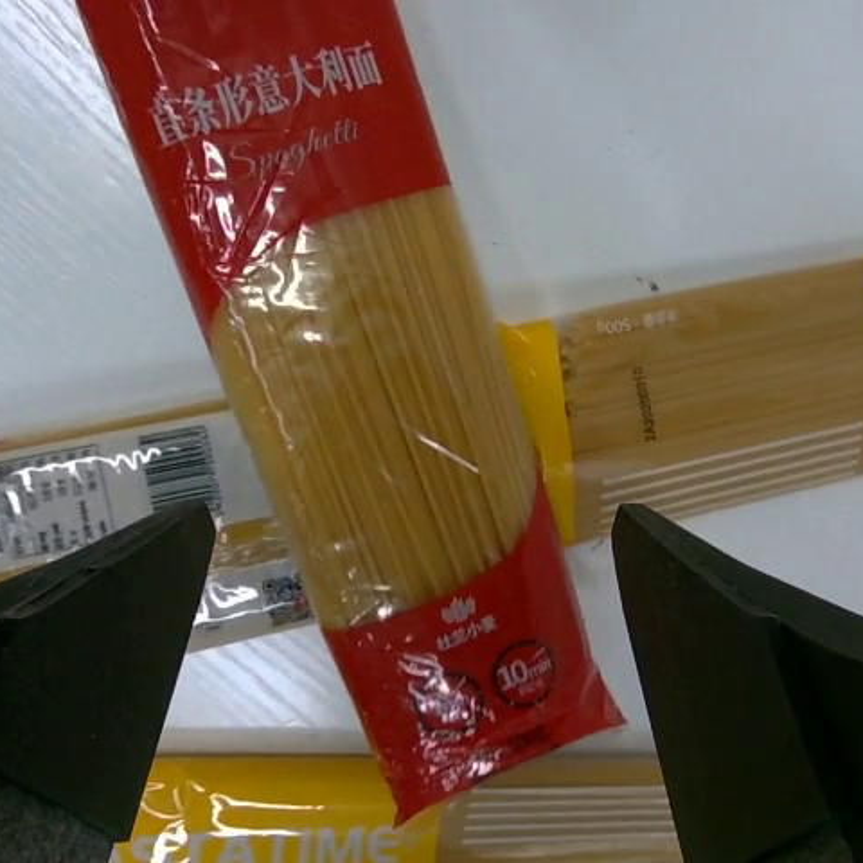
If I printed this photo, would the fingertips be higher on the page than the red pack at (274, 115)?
No.
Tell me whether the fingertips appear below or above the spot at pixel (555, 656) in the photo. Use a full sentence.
The fingertips appear above the spot at pixel (555, 656) in the photo.
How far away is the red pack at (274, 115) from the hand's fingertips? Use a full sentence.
The red pack at (274, 115) is located 4.4 inches from the end effector's fingertips.
